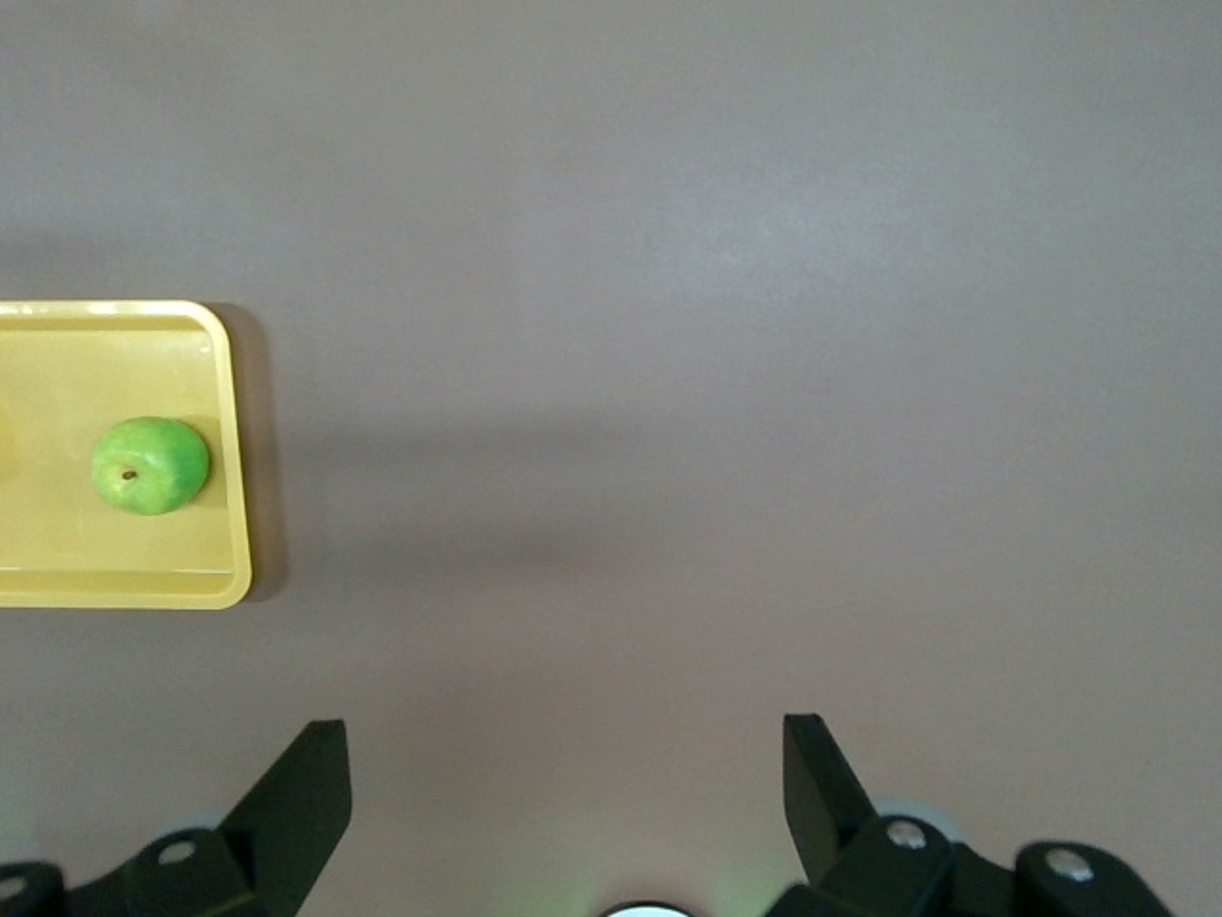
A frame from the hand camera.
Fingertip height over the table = 463 millimetres.
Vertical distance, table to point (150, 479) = 70 millimetres.
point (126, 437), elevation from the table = 62 millimetres.
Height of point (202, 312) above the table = 30 millimetres.
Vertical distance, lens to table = 610 millimetres.
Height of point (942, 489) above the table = 0 millimetres.
